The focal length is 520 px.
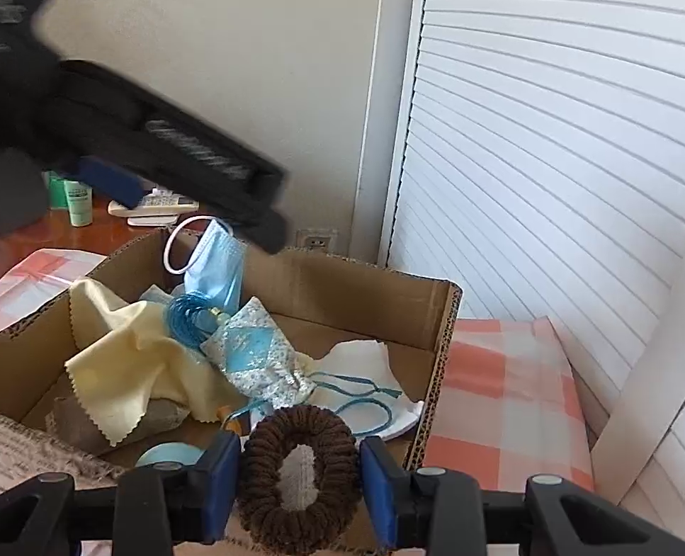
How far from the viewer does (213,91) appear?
93.5 centimetres

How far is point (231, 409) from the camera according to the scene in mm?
312

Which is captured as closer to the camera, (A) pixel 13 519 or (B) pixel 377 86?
(A) pixel 13 519

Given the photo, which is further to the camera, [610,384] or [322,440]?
[610,384]

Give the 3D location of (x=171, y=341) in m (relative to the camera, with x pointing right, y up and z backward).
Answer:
(-0.102, -0.037, -0.303)

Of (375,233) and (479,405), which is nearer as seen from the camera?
(479,405)

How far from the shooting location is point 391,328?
421 mm

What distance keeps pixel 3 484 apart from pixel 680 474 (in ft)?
1.360

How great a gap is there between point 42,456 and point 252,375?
131 mm

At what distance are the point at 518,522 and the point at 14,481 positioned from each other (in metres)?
0.274

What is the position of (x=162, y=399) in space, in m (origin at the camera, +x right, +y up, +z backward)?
(-0.108, -0.072, -0.300)

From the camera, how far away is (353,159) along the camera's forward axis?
1042 millimetres

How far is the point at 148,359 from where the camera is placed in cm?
29.7

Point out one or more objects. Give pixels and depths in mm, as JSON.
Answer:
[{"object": "cardboard box", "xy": [443, 348], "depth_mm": 314}, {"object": "pale yellow cloth", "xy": [134, 362], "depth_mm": 291}, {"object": "brown scrunchie", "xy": [299, 479], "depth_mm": 134}, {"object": "pink-and-white checked cover", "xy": [510, 375], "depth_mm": 411}]

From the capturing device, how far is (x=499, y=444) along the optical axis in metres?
0.343

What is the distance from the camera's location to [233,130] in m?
0.978

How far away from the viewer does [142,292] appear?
0.421 m

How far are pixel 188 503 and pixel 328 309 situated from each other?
0.342 m
